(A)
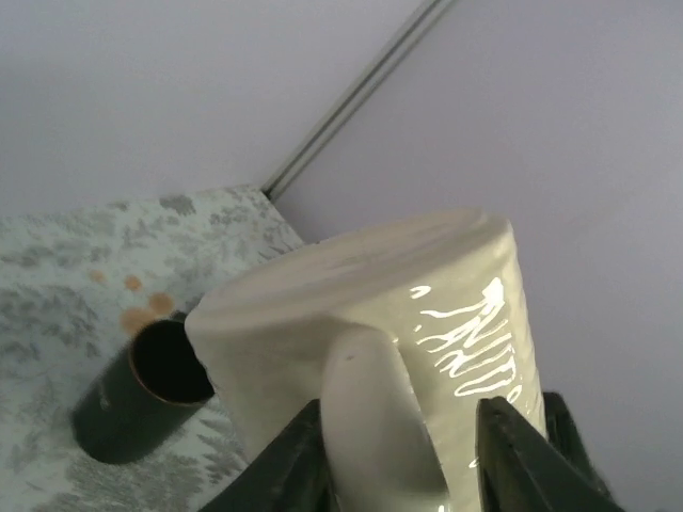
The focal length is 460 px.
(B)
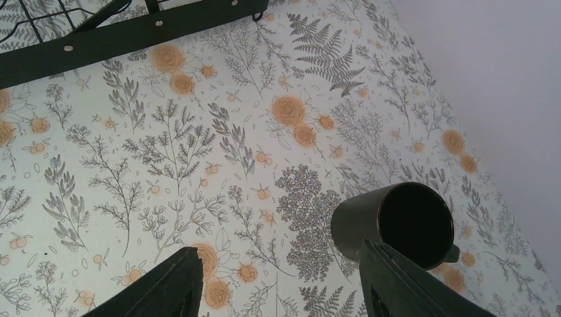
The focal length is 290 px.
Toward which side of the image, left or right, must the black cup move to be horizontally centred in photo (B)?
Left
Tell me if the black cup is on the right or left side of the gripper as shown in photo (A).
Left
